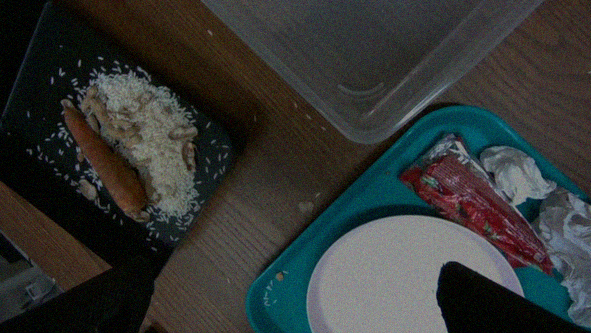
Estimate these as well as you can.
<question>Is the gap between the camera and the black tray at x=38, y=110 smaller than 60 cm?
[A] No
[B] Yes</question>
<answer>B</answer>
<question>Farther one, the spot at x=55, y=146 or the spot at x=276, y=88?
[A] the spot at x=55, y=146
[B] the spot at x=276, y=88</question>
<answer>A</answer>
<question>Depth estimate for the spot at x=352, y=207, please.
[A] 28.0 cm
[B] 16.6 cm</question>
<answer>A</answer>
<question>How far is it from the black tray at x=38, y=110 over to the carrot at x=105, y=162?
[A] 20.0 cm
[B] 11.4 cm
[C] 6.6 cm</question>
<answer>B</answer>
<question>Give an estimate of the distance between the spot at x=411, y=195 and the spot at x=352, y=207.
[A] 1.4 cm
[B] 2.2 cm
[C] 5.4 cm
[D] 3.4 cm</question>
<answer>C</answer>
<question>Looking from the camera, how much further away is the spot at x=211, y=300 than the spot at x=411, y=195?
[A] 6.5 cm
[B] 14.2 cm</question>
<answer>A</answer>
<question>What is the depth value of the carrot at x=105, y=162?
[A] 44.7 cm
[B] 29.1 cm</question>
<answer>B</answer>
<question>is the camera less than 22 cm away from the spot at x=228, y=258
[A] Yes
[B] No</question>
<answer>B</answer>
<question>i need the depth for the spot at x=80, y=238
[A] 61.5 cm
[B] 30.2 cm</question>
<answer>B</answer>
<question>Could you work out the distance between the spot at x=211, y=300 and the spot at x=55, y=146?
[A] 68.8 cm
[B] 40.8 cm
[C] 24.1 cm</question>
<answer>C</answer>
